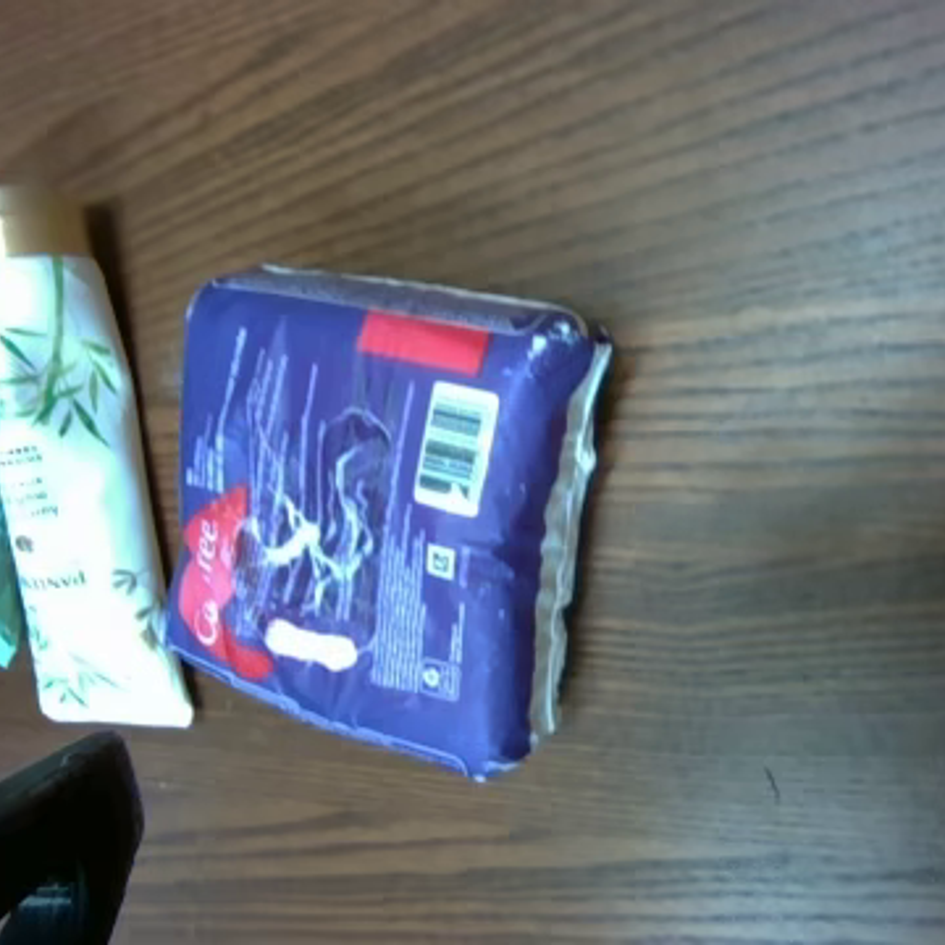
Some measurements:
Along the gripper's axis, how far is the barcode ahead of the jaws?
Around 0.140 metres forward.
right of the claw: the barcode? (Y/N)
N
